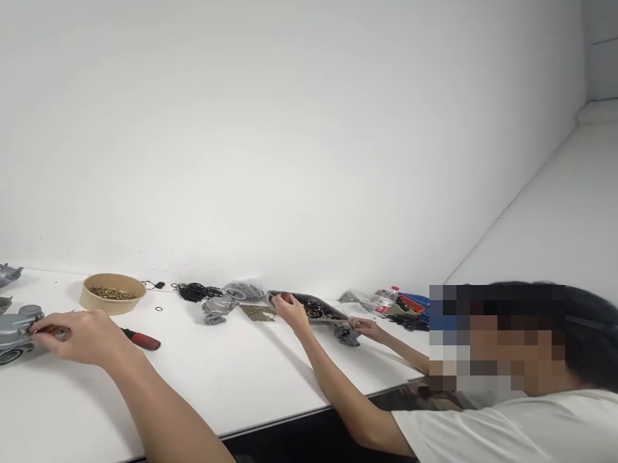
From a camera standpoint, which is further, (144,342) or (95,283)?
(95,283)

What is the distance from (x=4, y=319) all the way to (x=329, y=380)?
0.611 meters

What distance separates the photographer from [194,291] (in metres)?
0.638

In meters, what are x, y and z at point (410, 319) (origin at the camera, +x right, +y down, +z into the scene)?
(0.526, 0.660, 1.633)

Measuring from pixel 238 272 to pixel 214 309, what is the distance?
0.374 m

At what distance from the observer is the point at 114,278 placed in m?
0.491

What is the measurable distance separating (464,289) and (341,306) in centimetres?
54.1

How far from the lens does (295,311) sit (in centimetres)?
66.0

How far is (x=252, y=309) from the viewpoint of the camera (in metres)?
0.781

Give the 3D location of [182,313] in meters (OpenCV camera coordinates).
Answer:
(-0.321, 0.293, 0.550)

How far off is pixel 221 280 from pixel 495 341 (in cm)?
72.3

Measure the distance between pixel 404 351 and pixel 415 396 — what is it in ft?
2.262

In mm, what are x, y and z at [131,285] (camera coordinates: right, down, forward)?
(-475, 203, 528)

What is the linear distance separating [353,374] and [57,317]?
79.7 cm

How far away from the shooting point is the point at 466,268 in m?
2.260

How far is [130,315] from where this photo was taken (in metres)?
0.433

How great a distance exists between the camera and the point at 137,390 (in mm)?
238

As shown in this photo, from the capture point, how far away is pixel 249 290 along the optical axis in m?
0.831

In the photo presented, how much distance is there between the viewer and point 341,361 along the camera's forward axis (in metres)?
0.794
